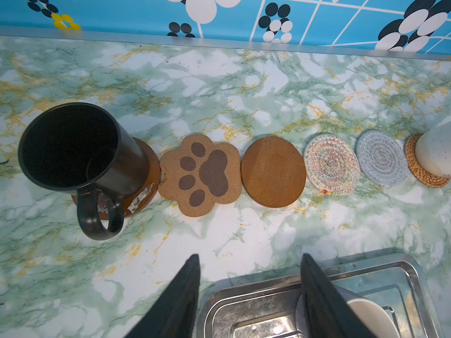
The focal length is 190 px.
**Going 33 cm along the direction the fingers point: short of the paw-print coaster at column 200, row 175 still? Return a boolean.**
false

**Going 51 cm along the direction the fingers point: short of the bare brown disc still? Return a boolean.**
false

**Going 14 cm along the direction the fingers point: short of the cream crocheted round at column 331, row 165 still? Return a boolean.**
true

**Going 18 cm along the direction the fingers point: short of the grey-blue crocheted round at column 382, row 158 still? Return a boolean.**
true

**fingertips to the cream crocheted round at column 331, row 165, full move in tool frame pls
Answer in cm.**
right by 14.9; down by 8.1; forward by 23.4

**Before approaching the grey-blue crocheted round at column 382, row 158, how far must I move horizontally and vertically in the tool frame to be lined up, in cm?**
right by 25.5; down by 8.2

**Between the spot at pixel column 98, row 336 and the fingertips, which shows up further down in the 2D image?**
the spot at pixel column 98, row 336

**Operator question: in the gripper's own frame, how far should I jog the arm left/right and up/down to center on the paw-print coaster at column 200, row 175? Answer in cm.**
left by 7.1; down by 7.1

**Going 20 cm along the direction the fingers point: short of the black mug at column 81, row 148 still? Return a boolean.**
false

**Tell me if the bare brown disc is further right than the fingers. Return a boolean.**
true

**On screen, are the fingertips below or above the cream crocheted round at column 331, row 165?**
below

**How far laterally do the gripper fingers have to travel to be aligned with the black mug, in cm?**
left by 20.1

